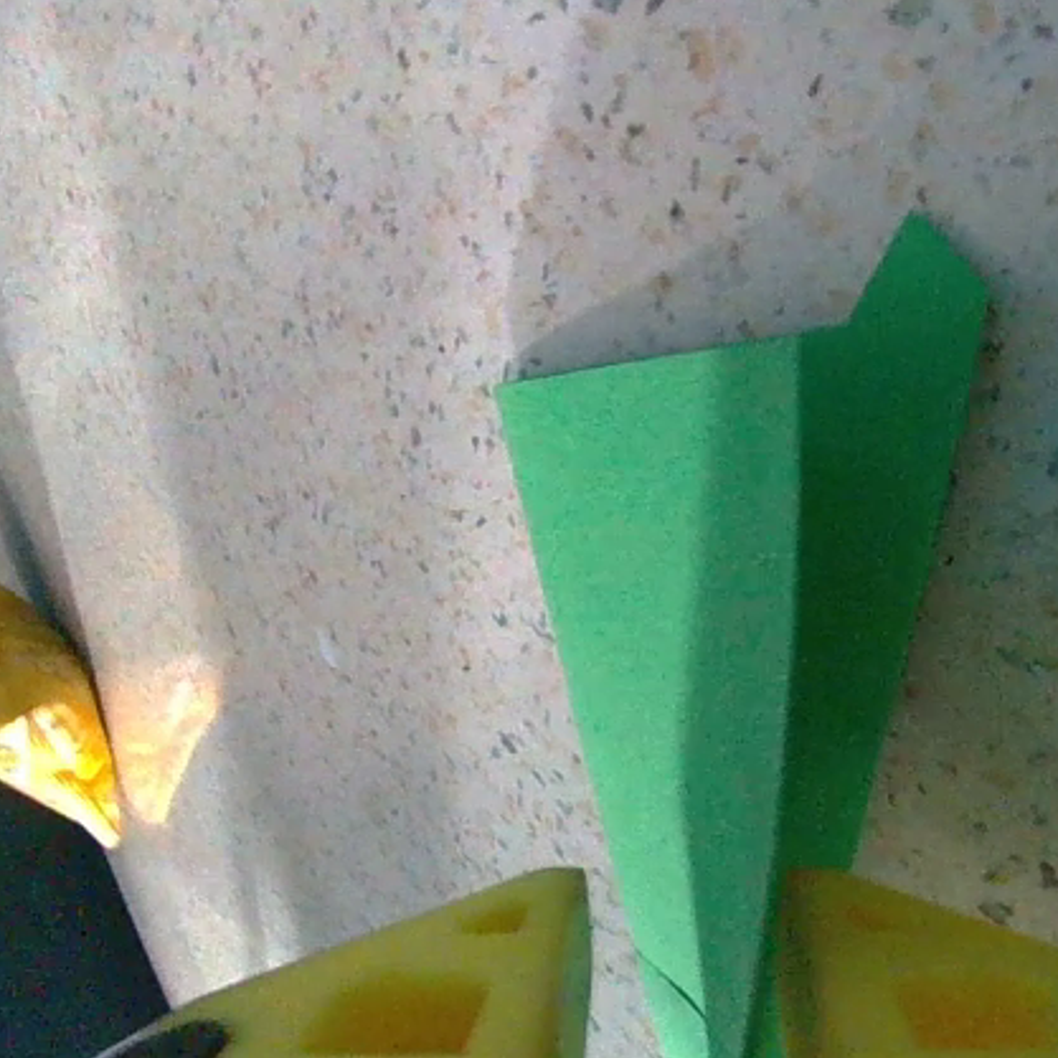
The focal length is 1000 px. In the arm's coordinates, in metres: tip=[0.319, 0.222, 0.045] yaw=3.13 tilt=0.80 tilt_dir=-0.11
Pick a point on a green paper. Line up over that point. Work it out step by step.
Green paper: pixel (734, 501)
Spot straight below the gripper: (827, 815)
Gap right in the picture ≈ -0.017 m
Gap up in the picture ≈ 0.031 m
Picture right, in the arm's axes = (cos(yaw), sin(yaw)) = (cos(3.13), sin(3.13)) = (-1.000, 0.012)
Picture up, in the arm's axes = (-sin(yaw), cos(yaw)) = (-0.012, -1.000)
Move = gap right × picture right + gap up × picture up = -0.017 × (-1.000, 0.012) + 0.031 × (-0.012, -1.000) = (0.017, -0.031) m
Target = tip + move = (0.319, 0.222) + (0.017, -0.031) = (0.336, 0.191) m
Distance to move = √(0.017² + (-0.031)²) = 0.035 m
Lined up already (within 0.02 m)? 0.035 ≥ 0.02, so no
